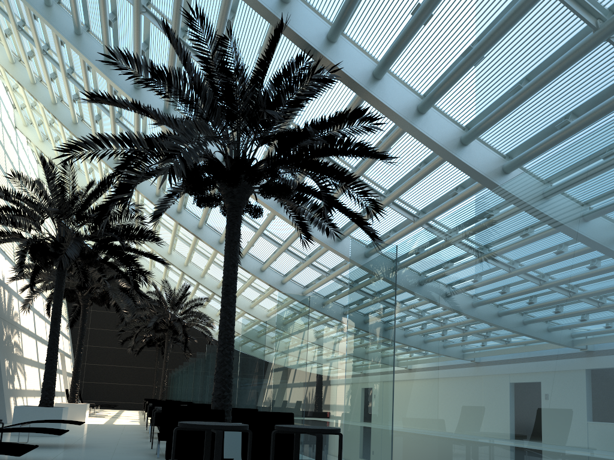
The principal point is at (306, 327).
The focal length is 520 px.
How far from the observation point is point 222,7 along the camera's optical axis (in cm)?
937

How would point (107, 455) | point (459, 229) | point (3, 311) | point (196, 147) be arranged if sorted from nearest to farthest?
1. point (459, 229)
2. point (196, 147)
3. point (107, 455)
4. point (3, 311)

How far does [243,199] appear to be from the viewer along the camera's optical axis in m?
8.34

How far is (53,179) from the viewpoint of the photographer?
12.0 meters

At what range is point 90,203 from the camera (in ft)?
44.3

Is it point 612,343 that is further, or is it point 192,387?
point 192,387

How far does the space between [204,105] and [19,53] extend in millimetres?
15568

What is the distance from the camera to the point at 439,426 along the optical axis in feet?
14.1

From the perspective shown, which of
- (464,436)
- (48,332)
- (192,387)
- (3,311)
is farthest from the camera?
(48,332)

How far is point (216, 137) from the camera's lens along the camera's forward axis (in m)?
6.93

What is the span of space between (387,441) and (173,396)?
83.8 feet

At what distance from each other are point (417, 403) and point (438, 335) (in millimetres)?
670

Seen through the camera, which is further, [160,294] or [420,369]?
[160,294]

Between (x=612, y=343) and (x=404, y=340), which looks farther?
(x=404, y=340)

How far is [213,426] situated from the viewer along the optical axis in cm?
479

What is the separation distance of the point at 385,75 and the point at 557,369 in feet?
24.2

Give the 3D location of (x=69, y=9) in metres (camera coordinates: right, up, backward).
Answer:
(-6.13, 8.21, -13.49)

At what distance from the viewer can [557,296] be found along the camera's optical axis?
3.17 meters

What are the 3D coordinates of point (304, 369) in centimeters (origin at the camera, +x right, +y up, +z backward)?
(-4, -63, -783)

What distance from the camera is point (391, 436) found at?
5.04 meters

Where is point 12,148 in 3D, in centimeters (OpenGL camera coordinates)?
(-1278, 776, -2271)

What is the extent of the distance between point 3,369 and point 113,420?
5.37m

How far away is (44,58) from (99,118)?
91.1 inches
